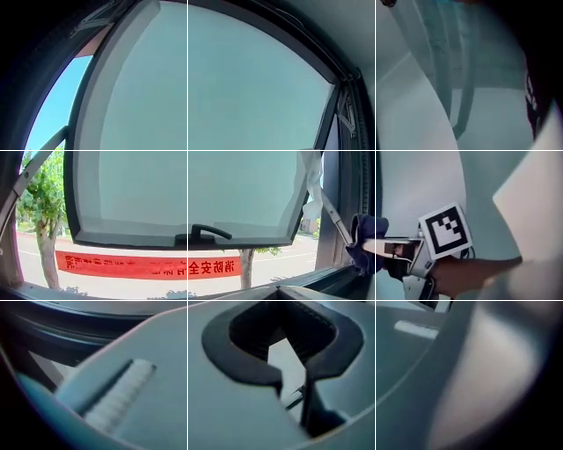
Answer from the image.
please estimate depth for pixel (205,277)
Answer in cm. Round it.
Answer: 324cm
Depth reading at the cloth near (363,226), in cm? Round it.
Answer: 25cm
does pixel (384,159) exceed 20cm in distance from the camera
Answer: yep
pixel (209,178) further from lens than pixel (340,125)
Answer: nope
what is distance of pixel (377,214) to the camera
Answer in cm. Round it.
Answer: 36cm
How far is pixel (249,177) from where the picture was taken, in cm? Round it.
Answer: 41cm
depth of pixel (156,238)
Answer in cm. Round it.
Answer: 30cm
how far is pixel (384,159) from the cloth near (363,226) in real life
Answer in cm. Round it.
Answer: 28cm
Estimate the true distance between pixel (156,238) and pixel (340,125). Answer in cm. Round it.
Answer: 77cm
